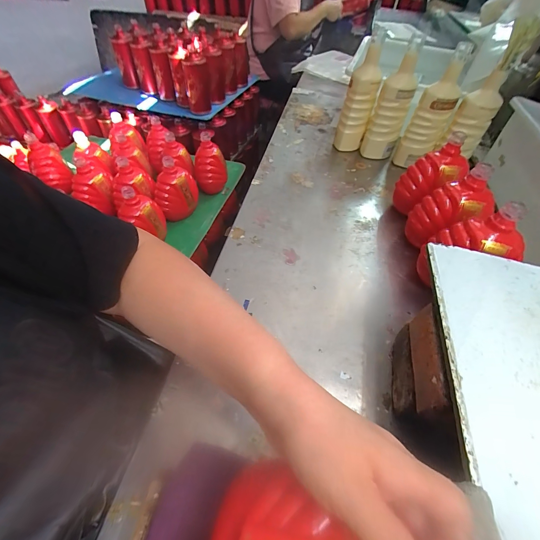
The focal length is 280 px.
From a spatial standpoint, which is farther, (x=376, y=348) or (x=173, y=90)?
(x=173, y=90)

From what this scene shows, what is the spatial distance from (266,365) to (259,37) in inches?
49.22

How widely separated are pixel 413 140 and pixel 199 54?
0.691 m

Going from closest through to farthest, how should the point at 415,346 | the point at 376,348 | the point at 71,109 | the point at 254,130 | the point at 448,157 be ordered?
the point at 415,346 → the point at 376,348 → the point at 448,157 → the point at 71,109 → the point at 254,130

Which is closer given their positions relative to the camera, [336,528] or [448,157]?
[336,528]

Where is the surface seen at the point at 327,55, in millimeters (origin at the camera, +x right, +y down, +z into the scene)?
(226, -843, 1116)

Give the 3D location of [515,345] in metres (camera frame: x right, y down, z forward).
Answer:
(0.255, 0.078, 0.295)

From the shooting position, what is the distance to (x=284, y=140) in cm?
78.8

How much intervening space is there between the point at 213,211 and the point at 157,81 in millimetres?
576

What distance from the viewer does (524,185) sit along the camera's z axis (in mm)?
589

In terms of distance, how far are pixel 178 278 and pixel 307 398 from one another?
15.4 centimetres

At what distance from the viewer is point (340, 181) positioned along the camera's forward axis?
686 mm

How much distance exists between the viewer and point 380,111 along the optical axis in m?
0.673

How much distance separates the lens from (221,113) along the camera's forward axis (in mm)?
1077

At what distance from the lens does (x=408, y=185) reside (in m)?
0.582

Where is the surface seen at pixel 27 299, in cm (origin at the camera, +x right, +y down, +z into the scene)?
(-18.3, 2.2, 21.4)

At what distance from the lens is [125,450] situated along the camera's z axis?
29.9 centimetres

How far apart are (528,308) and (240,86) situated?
3.758 feet

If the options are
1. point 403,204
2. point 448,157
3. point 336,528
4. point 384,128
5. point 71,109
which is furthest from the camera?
point 71,109

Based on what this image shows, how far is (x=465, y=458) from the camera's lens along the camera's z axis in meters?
0.223

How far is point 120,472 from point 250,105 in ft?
4.205

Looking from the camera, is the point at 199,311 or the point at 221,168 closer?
the point at 199,311

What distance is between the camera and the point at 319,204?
0.629m
